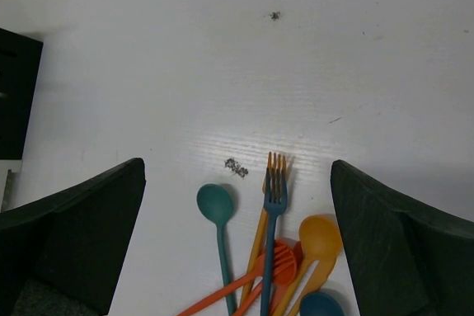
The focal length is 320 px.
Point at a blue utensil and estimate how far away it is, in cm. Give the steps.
Location: (321, 309)
Endpoints: (300, 308), (340, 308)
Span in pixels = 340 - 300 = 40 px
Actual span ~ 3.6 cm
Distance from the camera = focal length * actual span / span in pixels = 320 * 3.6 / 40 = 28.8 cm
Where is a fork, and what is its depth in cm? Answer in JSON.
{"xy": [275, 200], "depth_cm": 31.8}
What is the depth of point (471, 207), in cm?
25.7
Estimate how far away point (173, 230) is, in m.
0.37
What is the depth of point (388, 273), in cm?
8.7
